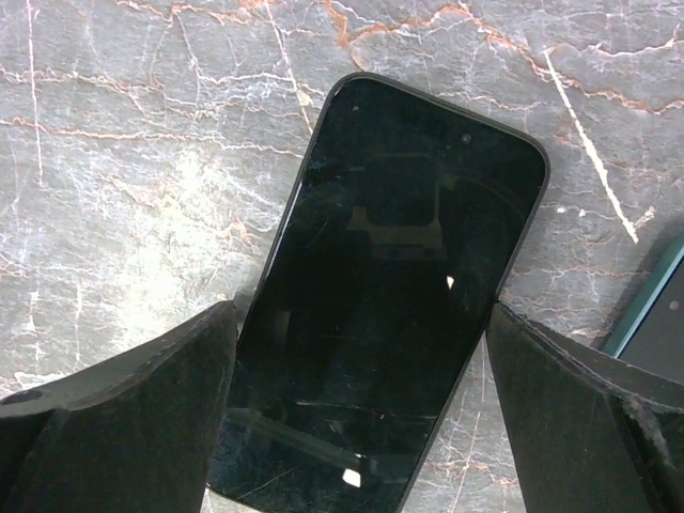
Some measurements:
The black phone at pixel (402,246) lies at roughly 5.6 in from the camera.
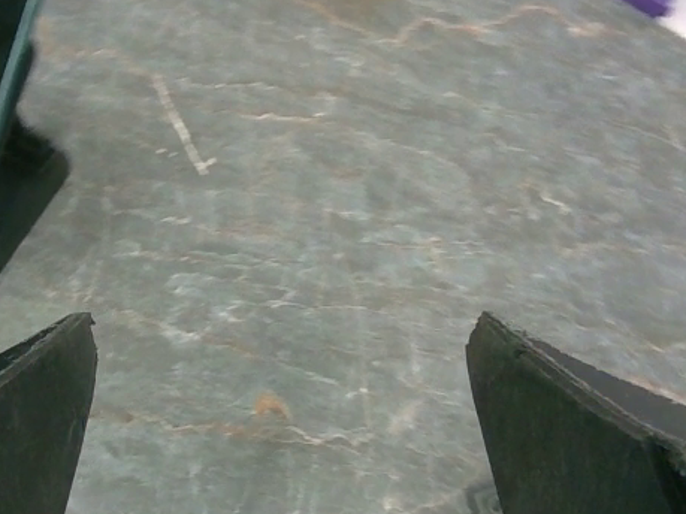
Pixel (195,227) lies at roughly 13.8 in from the camera.
